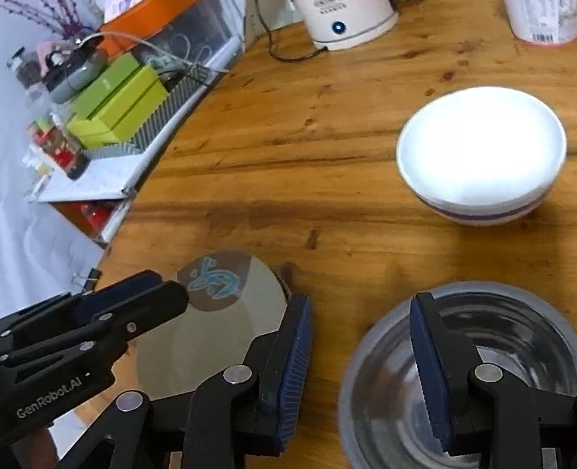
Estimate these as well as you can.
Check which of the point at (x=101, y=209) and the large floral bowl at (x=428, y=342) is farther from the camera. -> no large floral bowl in view
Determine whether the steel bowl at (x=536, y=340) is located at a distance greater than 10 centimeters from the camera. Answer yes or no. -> yes
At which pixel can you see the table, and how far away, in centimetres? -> (x=299, y=139), 40 centimeters
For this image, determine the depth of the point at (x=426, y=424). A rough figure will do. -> 18 centimeters
